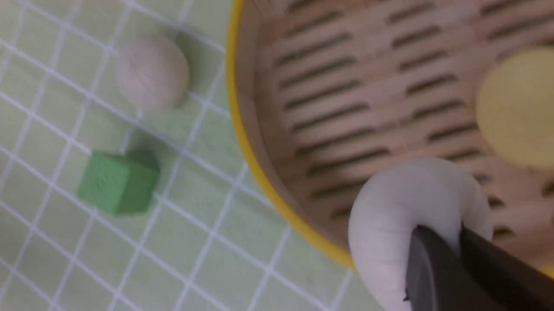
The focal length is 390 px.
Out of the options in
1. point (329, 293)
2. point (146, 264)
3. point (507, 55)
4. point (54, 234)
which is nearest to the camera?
point (507, 55)

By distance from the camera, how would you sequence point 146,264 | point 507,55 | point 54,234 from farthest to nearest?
point 54,234, point 146,264, point 507,55

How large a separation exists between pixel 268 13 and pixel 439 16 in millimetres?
99

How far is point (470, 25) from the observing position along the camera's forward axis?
0.723ft

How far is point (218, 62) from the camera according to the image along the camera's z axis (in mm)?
290

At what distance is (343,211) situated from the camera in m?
0.23

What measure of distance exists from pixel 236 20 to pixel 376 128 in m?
0.10

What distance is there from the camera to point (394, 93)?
229 mm

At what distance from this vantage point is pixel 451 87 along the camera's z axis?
0.22 m

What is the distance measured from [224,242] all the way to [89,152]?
13.7 centimetres

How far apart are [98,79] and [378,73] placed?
225mm

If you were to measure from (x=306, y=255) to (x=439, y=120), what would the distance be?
4.75 inches

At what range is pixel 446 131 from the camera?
0.730ft

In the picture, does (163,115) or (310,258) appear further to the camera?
(163,115)

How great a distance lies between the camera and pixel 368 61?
234 millimetres

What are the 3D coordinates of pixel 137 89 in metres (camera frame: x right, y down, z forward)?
(-0.101, -0.051, 0.270)

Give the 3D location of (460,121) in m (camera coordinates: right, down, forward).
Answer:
(0.097, -0.023, 0.219)

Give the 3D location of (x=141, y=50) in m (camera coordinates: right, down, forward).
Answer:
(-0.098, -0.077, 0.268)

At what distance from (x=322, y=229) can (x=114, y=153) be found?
186 mm

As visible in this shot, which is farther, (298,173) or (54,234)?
(54,234)

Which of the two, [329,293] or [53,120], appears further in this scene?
[53,120]

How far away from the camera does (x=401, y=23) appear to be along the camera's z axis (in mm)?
231

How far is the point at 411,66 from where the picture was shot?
231 mm
